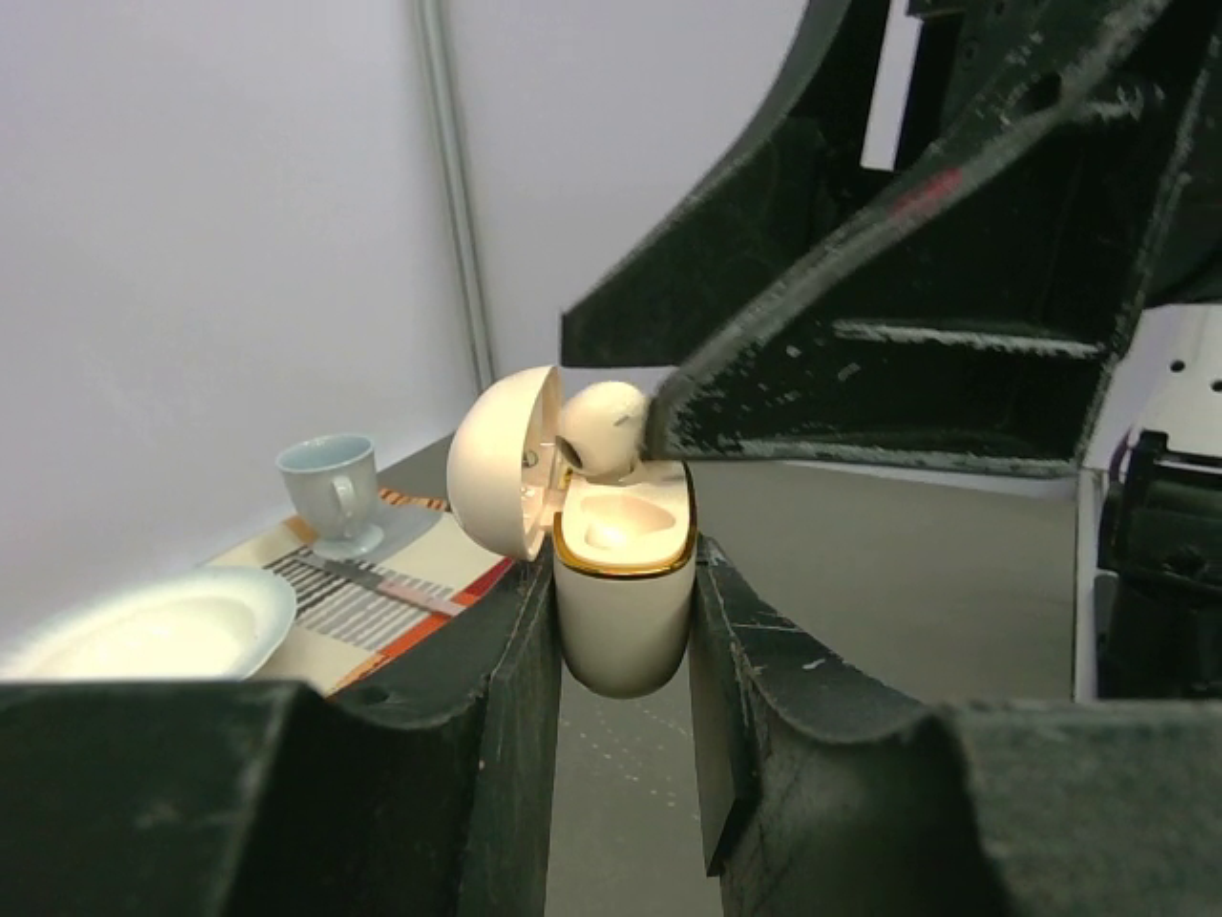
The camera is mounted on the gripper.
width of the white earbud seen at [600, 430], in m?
0.015 metres

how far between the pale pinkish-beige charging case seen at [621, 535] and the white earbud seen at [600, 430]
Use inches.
0.9 inches

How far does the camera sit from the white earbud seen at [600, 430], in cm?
13.1 centimetres

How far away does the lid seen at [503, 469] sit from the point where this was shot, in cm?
11.2 centimetres

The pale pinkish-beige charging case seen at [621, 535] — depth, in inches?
4.7 inches

